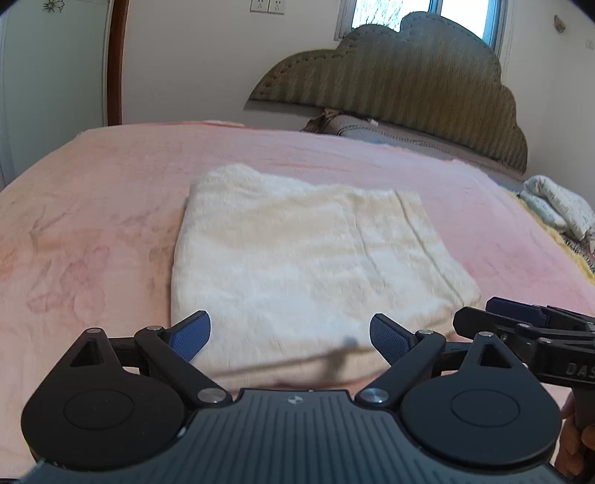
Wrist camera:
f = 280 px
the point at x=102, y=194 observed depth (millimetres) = 336
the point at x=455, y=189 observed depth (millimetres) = 611
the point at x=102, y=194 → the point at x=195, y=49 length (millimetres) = 1238
